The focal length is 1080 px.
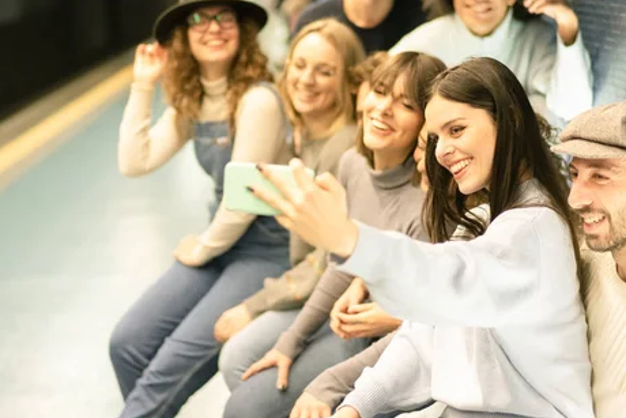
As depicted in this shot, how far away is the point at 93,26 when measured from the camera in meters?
21.2

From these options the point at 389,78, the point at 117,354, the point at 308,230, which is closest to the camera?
the point at 308,230

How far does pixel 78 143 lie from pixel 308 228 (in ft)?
28.2

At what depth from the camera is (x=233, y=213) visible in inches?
144

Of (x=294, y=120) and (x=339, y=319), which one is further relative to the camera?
(x=294, y=120)

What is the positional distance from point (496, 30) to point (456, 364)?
5.72 ft

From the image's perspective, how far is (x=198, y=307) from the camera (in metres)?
3.63

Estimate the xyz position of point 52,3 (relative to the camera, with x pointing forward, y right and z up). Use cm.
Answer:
(1896, -461, 363)

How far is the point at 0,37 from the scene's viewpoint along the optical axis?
15.4 metres

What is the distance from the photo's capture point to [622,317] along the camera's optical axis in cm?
204

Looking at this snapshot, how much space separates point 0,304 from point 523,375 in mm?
3899

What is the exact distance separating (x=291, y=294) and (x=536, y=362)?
142cm

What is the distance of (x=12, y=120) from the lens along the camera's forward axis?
12.3 meters

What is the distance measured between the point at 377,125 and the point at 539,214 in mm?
992

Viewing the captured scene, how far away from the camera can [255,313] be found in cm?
350

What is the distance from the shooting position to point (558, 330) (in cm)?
209

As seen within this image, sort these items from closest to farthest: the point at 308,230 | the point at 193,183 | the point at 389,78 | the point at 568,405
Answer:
the point at 308,230
the point at 568,405
the point at 389,78
the point at 193,183

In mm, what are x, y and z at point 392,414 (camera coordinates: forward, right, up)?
(2830, 209, -539)

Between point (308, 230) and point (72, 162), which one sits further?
point (72, 162)

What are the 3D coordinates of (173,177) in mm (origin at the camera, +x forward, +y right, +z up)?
(8458, -1097, 246)

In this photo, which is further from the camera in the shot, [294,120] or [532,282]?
[294,120]

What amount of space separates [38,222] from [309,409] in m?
4.71

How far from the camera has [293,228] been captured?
1793mm
